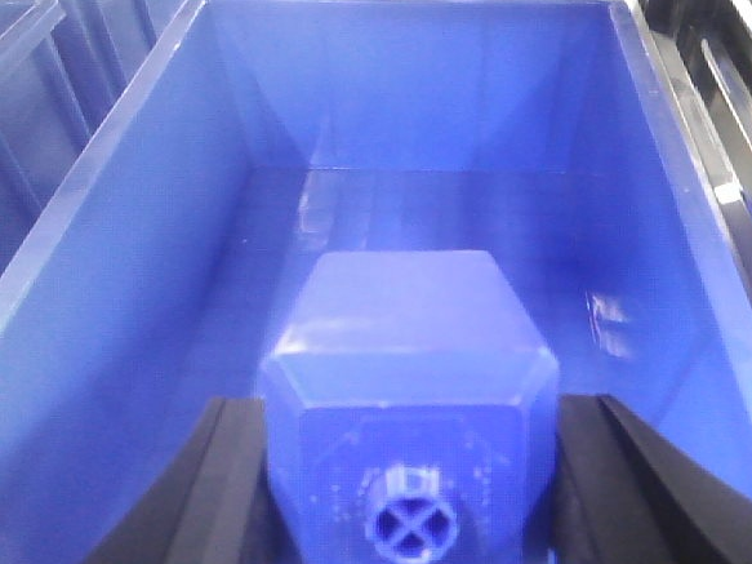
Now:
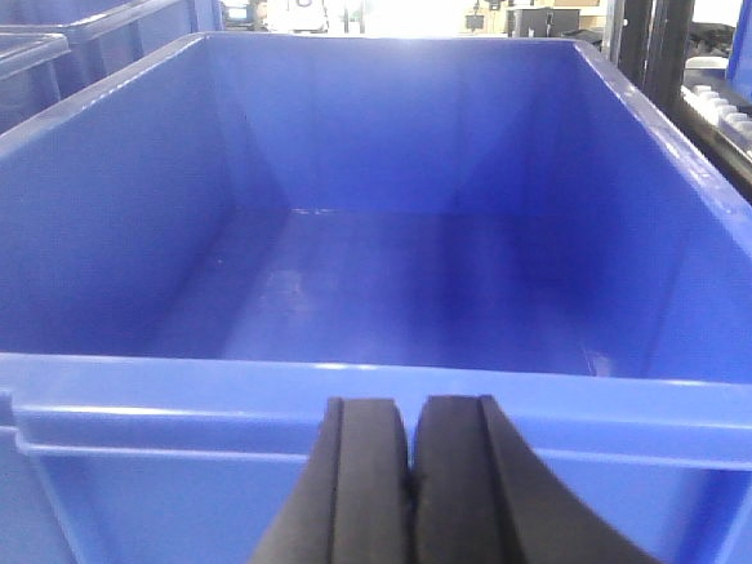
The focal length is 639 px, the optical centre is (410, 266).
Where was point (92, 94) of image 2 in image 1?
[107, 135]
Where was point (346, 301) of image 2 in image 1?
hidden
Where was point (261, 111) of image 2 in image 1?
[272, 74]
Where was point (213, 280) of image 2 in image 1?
[241, 266]
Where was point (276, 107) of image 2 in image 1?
[288, 70]
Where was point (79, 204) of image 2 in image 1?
[114, 260]
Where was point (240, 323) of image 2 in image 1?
[272, 320]
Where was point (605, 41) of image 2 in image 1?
out of view
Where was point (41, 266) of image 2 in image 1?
[91, 338]
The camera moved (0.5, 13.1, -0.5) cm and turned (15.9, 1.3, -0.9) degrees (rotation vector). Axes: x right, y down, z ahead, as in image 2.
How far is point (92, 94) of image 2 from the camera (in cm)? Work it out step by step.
In image 1: (107, 135)
Lens distortion: small
With the camera's turn undone = (107, 135) rotated by (-15.9, -1.3, 0.9) degrees = (96, 309)
Parallax in y = 309 − 94 = 215 px
Pixels from centre = 309 − 266 = 43 px
Depth = (focal length × move down − pixels from centre × move ahead) / parallax = (639 × 13.1 − 43 × (-0.5)) / 215 = (8370.9 − (-21.5)) / 215 = 8392.4 / 215 = 39.0 cm
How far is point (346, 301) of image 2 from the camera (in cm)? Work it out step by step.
In image 1: hidden, so can't triangulate
Depth ≈ 49.3 cm
